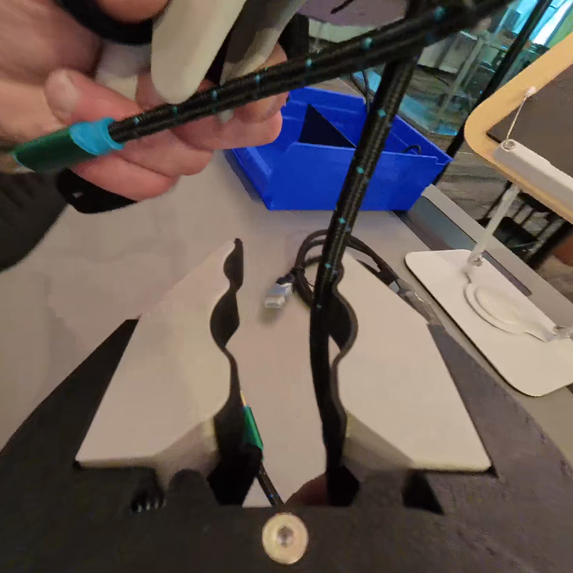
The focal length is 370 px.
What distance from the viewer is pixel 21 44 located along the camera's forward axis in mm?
135

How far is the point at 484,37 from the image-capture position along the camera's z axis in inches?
135.39

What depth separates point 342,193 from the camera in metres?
0.100

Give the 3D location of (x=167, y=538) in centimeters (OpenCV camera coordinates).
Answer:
(-1.6, 3.3, 5.0)

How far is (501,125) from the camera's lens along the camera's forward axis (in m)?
0.417

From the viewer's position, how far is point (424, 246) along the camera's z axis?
55.7 centimetres

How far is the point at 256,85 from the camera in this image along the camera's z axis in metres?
0.092

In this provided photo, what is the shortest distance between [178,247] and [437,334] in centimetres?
34.5

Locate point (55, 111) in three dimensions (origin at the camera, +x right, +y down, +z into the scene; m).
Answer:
(-0.083, -0.064, 0.133)

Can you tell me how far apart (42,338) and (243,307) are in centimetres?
16.6

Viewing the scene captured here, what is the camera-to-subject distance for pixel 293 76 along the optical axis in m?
0.087

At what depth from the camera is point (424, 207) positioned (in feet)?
2.146

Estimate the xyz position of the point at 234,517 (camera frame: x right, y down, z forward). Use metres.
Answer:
(-0.007, 0.032, 0.052)

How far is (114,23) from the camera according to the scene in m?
0.101

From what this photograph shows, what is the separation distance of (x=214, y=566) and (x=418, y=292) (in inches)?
18.03
